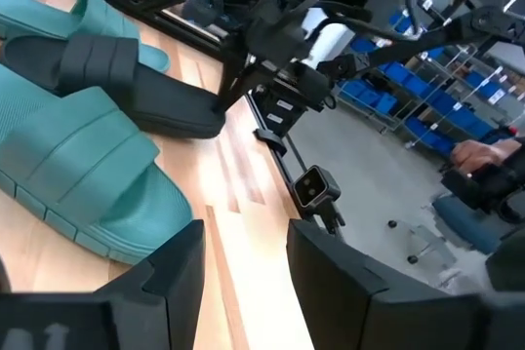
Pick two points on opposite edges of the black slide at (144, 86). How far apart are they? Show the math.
Physical size ≈ 24.0 cm
Edge pixels: (21, 36), (224, 120)
Apparent size = sqrt((224 - 21)^2 + (120 - 36)^2) = 220 px
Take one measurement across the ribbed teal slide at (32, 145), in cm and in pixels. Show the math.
Physical size ≈ 7.8 cm
Edge pixels: (1, 188), (70, 94)
Apparent size = sqrt((70 - 1)^2 + (188 - 94)^2) = 117 px
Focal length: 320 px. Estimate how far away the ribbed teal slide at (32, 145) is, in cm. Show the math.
Depth = focal length * physical size / apparent size = 320 * 7.8 / 117 = 21.3 cm
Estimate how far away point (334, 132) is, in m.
3.83
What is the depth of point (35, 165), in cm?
19.0
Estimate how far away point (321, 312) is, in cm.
7.9
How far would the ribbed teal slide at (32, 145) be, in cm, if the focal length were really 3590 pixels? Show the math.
Depth = focal length * physical size / apparent size = 3590 * 7.8 / 117 = 239.3 cm
